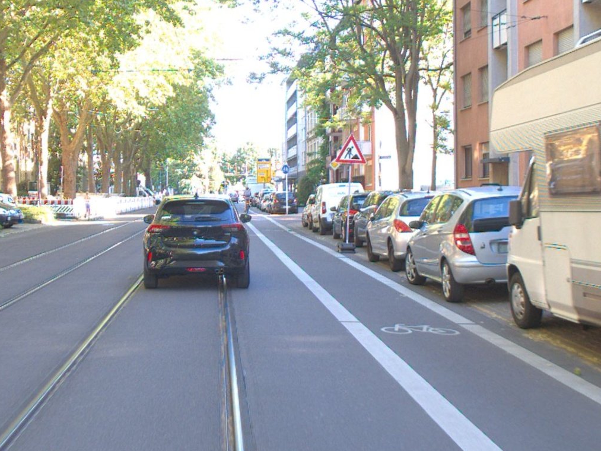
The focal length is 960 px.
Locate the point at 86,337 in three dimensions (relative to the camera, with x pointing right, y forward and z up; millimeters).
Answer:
(-2256, 10013, -1127)

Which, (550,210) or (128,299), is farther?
(128,299)

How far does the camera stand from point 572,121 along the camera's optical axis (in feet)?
30.9

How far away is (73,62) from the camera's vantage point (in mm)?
59421

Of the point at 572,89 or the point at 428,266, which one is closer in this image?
the point at 572,89

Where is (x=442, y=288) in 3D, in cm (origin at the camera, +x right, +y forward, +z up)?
(232, 1596, -97)

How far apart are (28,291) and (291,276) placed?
15.9 feet

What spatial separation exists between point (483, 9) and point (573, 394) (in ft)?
109

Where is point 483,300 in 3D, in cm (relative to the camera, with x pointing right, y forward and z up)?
(264, 1408, -103)

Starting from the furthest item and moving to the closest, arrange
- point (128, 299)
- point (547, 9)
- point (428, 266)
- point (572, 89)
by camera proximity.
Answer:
point (547, 9) > point (428, 266) > point (128, 299) > point (572, 89)

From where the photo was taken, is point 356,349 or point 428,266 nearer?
point 356,349

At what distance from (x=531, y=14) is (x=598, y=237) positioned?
2537cm

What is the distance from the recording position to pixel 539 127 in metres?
10.3

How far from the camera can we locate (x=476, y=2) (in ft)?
130

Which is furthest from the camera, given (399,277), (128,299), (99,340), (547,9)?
(547,9)

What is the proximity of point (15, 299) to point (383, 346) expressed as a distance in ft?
21.1

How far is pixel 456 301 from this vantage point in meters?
14.0

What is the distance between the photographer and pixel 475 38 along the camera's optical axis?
39939 mm

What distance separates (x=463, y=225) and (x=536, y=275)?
9.90ft

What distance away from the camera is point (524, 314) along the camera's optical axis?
11.6 metres

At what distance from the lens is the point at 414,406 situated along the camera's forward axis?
7.07 metres

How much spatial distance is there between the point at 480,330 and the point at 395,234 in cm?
838

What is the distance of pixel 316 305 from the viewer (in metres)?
13.1
